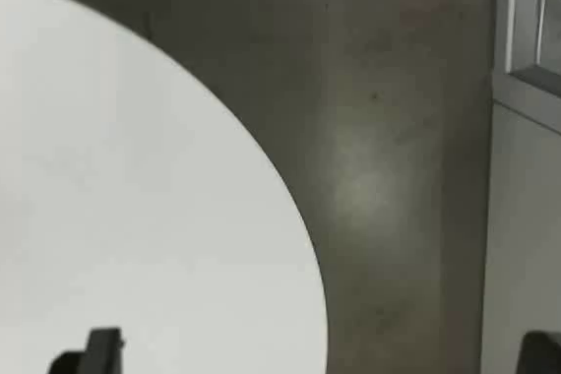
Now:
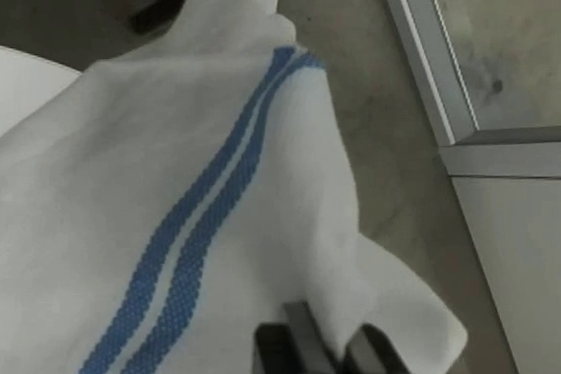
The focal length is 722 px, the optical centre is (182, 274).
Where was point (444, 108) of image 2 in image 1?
[512, 33]
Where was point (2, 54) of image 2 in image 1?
[78, 14]
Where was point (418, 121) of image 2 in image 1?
[484, 39]
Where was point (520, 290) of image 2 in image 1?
[512, 226]
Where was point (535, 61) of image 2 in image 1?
out of view
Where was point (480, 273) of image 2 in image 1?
[486, 196]
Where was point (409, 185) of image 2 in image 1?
[451, 99]
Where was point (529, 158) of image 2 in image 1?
out of view
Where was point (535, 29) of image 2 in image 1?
out of view
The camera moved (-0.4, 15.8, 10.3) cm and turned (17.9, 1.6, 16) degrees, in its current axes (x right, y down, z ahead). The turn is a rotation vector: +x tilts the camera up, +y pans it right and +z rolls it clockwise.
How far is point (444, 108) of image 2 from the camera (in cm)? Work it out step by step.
Match in image 1: (512, 33)
Lens distortion: small
Corrected for the turn = (512, 33) rotated by (-17.9, -1.6, -16) degrees = (424, 194)
Parallax in y = 194 - 108 = 86 px
Pixels from centre = 194 - 274 = -80 px
Depth = (focal length × move down - pixels from centre × move ahead) / parallax = (722 × 15.8 - (-80) × 10.3) / 86 = (11407.6 - (-824)) / 86 = 12231.6 / 86 = 142.2 cm
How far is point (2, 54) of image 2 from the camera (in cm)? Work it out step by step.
Match in image 1: (78, 14)
Lens distortion: small
Corrected for the turn = (78, 14) rotated by (-17.9, -1.6, -16) degrees = (29, 285)
Parallax in y = 285 - 54 = 231 px
Pixels from centre = 285 - 274 = 11 px
Depth = (focal length × move down - pixels from centre × move ahead) / parallax = (722 × 15.8 - 11 × 10.3) / 231 = (11407.6 - 113.3) / 231 = 11294.3 / 231 = 48.9 cm
